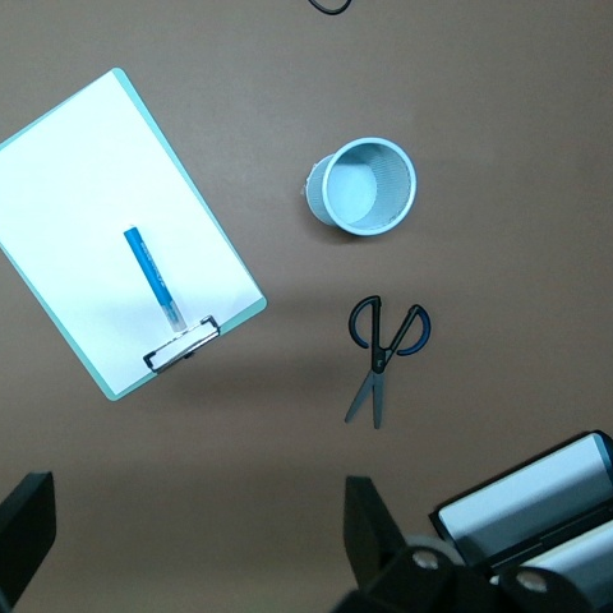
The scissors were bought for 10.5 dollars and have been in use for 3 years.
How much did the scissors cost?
10.5 dollars
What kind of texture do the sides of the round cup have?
A fine mesh
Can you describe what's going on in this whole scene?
A few office supplies are spread out on a plain brown surface, seen from above: a clipboard with a blue marker on it, an empty light blue mesh cup and a pair of open scissors. Black gripper parts poke in along the bottom edge, and a black object with pale panels sits at the lower right.
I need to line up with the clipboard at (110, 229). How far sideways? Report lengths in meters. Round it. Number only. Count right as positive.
-0.13
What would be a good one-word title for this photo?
Stationery
